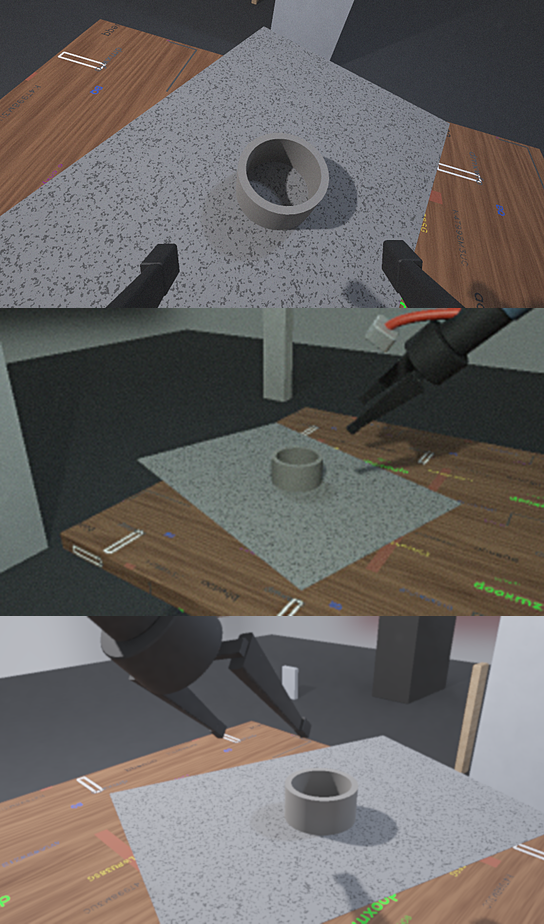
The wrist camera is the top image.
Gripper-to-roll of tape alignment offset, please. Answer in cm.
right 1.6, up 0.7

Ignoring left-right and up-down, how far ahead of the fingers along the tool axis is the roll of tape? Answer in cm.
18.9

